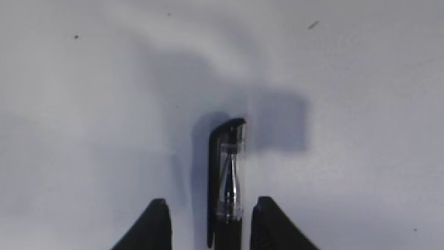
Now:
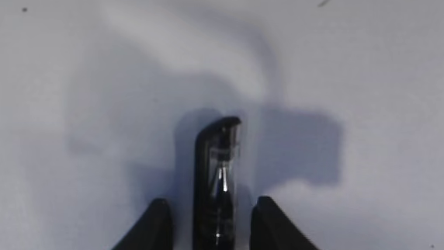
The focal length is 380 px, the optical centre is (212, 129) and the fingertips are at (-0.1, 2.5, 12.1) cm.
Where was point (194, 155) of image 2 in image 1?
[208, 150]
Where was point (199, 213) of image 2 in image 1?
[212, 198]
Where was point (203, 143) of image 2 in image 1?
[215, 139]
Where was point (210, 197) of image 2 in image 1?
[221, 184]
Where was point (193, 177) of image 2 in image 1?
[208, 168]
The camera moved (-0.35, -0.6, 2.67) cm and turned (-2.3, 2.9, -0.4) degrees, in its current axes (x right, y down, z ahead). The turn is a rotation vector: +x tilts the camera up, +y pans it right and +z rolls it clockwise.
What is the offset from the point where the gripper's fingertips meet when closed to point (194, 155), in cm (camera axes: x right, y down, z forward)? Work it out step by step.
Match in image 1: (208, 150)
Lens distortion: small
With the camera's turn undone = (208, 150) rotated by (2.3, -2.9, 0.4) degrees = (189, 135)
Disparity in y = 135 - 155 = -20 px
Pixels from centre = 135 - 129 = 6 px
Depth = (focal length * move down - pixels from centre * move ahead) / disparity = (380 * (-0.6) - 6 * 2.67) / (-20) = (-228 - 16.02) / (-20) = -244.02 / (-20) = 12.2 cm
Right of the camera = (x - centre x) * depth / focal length = (194 - 212) * 12.2 / 380 = -0.6 cm
Down from the camera = (y - centre y) * depth / focal length = (155 - 129) * 12.2 / 380 = 0.8 cm
From the fingertips = (right, down, depth) - fingertips = (-0.6, 0.8, 12.2) - (-0.1, 2.5, 12.1) = (-0.5, -1.7, 0.1) cm
Between the fingers? maybe
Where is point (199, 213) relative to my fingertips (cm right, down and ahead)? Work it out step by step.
Match in image 1: (212, 198)
Lens distortion: small
With the camera's turn undone = (212, 198) rotated by (2.3, -2.9, 0.4) degrees = (192, 182)
Disparity in y = 182 - 213 = -31 px
Pixels from centre = 182 - 129 = 53 px
Depth = (focal length * move down - pixels from centre * move ahead) / disparity = (380 * (-0.6) - 53 * 2.67) / (-31) = (-228 - 141.51) / (-31) = -369.51 / (-31) = 11.9 cm
Right of the camera = (x - centre x) * depth / focal length = (199 - 212) * 11.9 / 380 = -0.4 cm
Down from the camera = (y - centre y) * depth / focal length = (213 - 129) * 11.9 / 380 = 2.6 cm
From the fingertips = (right, down, depth) - fingertips = (-0.4, 2.6, 11.9) - (-0.1, 2.5, 12.1) = (-0.3, 0.1, -0.2) cm
Between the fingers? yes
